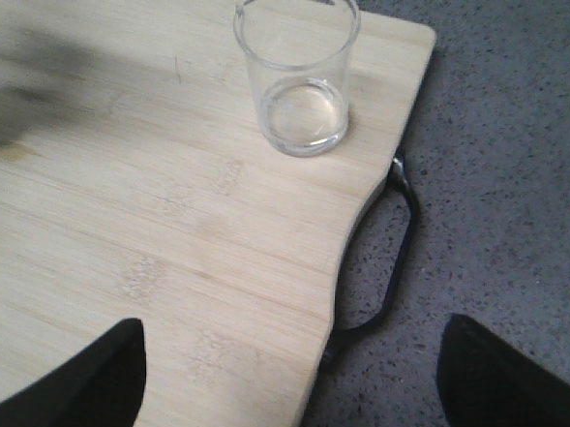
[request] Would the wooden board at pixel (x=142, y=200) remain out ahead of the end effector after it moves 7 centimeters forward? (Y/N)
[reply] Y.
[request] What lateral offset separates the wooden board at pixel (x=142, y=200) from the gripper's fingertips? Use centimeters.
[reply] left: 7.2
